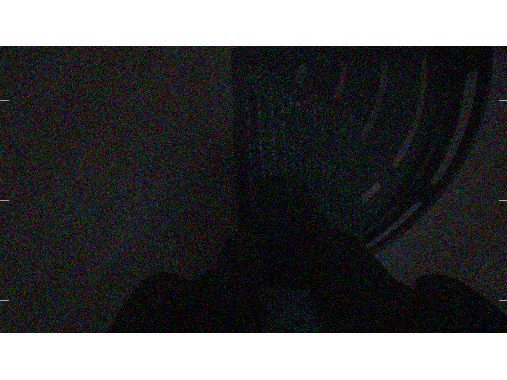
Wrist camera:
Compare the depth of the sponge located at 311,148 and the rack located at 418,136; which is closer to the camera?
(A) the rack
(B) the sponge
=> B
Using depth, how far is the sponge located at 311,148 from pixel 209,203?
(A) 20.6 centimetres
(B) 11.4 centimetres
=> B
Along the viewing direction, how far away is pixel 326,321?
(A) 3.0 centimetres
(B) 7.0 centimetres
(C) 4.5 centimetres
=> B
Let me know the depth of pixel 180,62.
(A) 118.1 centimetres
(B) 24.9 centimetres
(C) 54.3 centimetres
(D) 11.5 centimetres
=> B
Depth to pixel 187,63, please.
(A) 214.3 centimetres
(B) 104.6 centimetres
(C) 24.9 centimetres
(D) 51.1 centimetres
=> C
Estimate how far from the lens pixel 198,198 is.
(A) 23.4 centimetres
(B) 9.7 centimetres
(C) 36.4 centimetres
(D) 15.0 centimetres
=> A
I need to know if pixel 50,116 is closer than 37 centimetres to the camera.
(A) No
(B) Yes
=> B
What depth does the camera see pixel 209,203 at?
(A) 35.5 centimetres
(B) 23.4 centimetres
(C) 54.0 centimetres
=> B
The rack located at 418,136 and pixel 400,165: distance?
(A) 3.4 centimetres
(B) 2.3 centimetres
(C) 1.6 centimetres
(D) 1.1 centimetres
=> A
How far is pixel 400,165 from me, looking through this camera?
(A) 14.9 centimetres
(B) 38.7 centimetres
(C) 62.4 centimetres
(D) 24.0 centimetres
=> D
